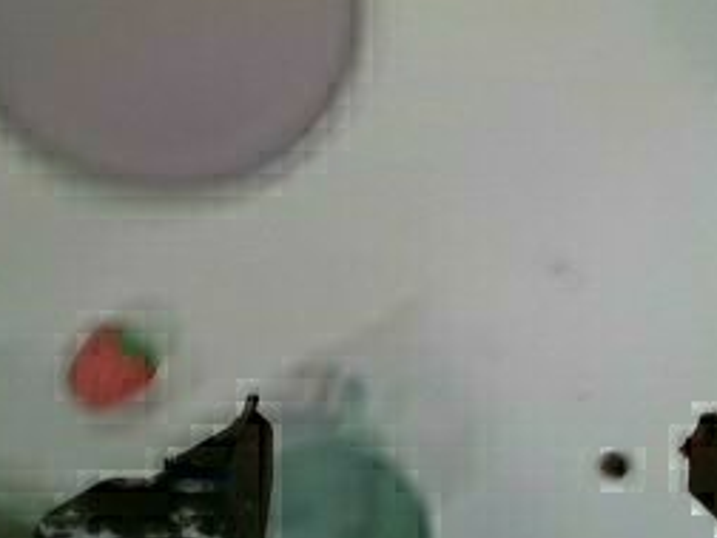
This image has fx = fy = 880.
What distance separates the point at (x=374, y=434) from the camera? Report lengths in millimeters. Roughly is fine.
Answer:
That's 521 mm.
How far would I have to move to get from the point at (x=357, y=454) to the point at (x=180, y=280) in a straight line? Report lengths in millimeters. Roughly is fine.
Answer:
Approximately 146 mm.
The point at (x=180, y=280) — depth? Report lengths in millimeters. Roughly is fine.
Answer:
I'd estimate 513 mm.
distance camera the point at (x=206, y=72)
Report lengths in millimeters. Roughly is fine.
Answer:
Roughly 505 mm from the viewpoint.
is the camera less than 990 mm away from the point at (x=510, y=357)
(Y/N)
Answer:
Y
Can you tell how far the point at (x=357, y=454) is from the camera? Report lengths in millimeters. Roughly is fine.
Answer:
Somewhere near 517 mm.
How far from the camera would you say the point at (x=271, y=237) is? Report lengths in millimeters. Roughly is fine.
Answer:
Depth: 521 mm.
